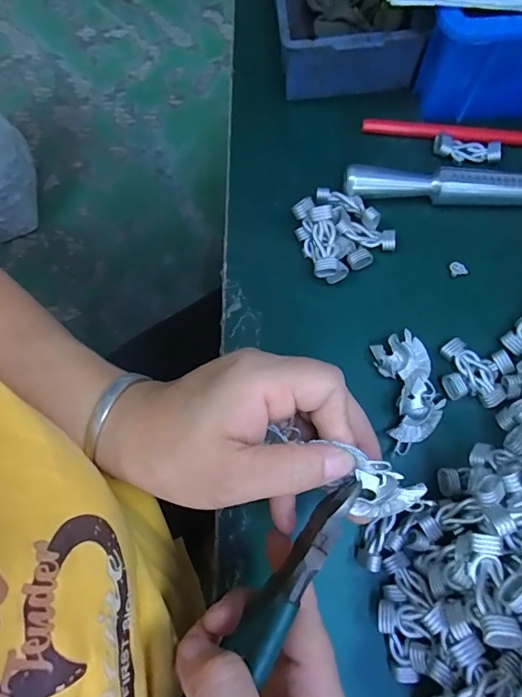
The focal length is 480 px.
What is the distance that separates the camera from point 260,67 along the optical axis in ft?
1.18

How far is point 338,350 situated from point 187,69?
1159 millimetres

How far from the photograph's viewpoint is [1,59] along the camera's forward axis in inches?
51.29

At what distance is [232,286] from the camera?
1.033 feet

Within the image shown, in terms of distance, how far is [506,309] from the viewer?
0.31 m

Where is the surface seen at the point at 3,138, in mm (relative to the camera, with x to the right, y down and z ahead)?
(-542, -443, 1006)

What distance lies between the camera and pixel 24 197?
1.09 meters

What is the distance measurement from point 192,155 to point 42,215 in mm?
398

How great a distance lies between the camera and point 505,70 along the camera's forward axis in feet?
0.97

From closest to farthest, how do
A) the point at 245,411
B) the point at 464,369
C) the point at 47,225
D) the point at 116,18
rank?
the point at 245,411 < the point at 464,369 < the point at 47,225 < the point at 116,18

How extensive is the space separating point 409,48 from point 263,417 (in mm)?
263

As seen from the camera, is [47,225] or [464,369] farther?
[47,225]

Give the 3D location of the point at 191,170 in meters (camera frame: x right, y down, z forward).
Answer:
(-0.168, -0.430, 1.152)

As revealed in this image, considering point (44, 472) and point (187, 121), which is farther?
point (187, 121)

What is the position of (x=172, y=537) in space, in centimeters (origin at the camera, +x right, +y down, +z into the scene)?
(-6.4, 13.8, 34.9)

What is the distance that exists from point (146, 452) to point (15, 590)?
0.219ft

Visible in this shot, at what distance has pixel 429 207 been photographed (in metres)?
0.32

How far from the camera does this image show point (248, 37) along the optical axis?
0.37m

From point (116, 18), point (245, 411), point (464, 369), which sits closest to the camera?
point (245, 411)

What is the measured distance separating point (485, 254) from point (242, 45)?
24.0 centimetres

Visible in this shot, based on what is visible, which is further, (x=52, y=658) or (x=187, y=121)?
(x=187, y=121)

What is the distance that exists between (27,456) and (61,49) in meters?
1.49

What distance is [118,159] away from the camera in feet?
3.93
